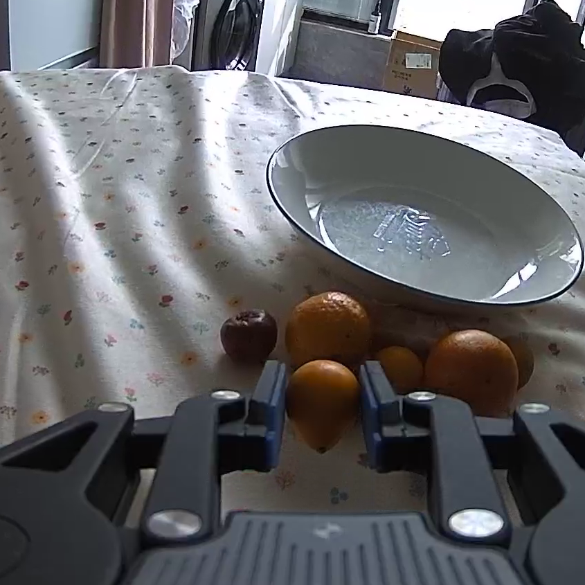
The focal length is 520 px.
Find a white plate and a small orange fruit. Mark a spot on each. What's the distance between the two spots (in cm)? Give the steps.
White plate: at (421, 218), depth ≈ 35.7 cm
Small orange fruit: at (329, 327), depth ≈ 21.8 cm
Difference in the image plane ≈ 8.6 cm
Depth difference = 35.7 - 21.8 = 13.9 cm
Total distance = sqrt(difference in the image plane^2 + depth difference^2) = sqrt(8.6^2 + 13.9^2) = 16.3 cm
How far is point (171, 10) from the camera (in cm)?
123.9
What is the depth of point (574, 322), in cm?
29.9
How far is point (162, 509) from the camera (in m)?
0.061
